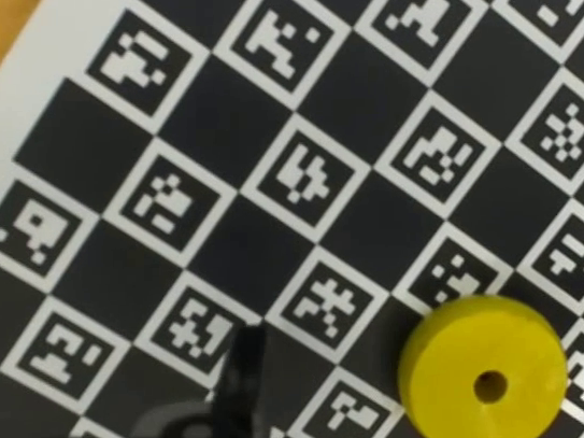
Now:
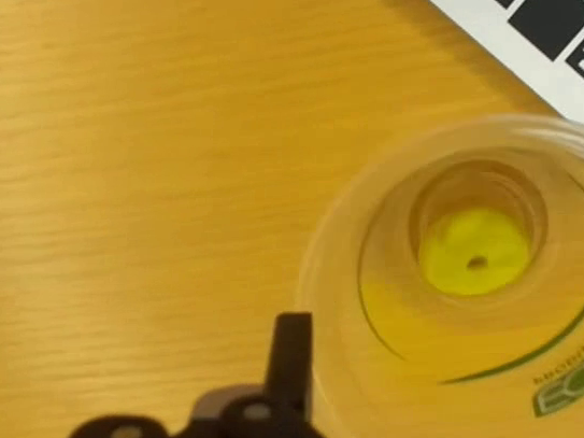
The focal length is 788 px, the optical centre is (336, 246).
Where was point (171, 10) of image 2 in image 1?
out of view
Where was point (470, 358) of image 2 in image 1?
out of view
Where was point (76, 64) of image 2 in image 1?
out of view
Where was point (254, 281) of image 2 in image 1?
out of view
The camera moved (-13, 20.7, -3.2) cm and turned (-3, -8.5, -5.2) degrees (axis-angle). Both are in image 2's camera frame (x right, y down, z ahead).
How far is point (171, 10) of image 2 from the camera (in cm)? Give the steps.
Same point in image 1: out of view, so can't triangulate
Estimated depth ≈ 27.5 cm
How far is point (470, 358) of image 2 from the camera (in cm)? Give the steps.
Same point in image 1: out of view, so can't triangulate
Estimated depth ≈ 29.4 cm
